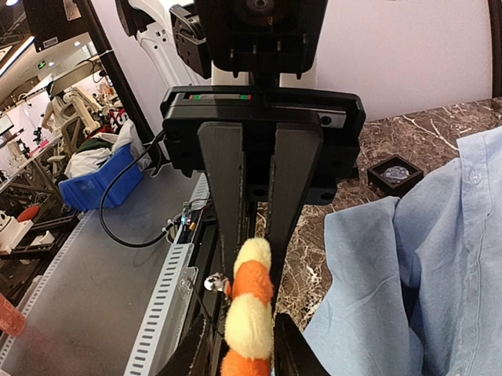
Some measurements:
<question>How far forward, along the gripper's axis, is the garment at (x=431, y=242) from the tips of the jaws? A rough figure will do. Say it as you would aloud.</question>
<answer>eight centimetres</answer>
<question>In order to align with the garment at (x=431, y=242), should the arm translate left or right?</question>
<answer>right</answer>
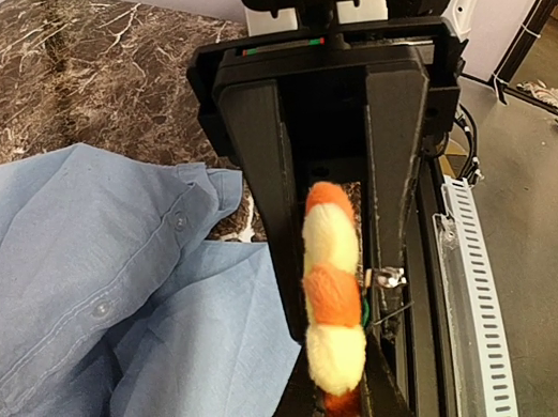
<question>How far forward, along the gripper's axis, is the garment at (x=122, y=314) from the tips of the jaws? A rough figure will do. Say it as you would aloud.</question>
<answer>six centimetres</answer>
<question>In order to align with the garment, should the arm translate left or right?</question>
<answer>left</answer>
